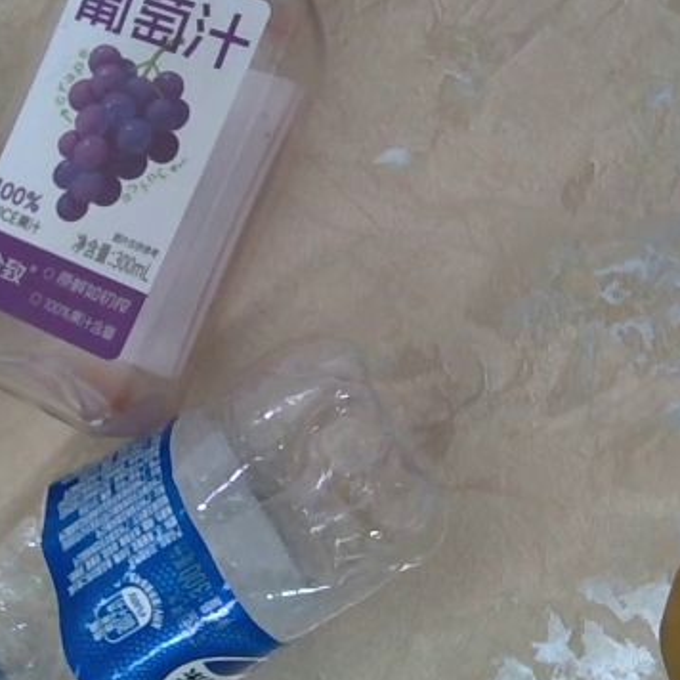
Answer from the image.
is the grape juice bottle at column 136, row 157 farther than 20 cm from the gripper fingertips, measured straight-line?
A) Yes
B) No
B
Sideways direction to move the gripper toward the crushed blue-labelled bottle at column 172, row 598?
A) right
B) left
B
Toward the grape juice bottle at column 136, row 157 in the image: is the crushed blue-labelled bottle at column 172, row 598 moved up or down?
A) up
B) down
A
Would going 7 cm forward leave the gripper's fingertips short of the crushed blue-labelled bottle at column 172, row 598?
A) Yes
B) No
B
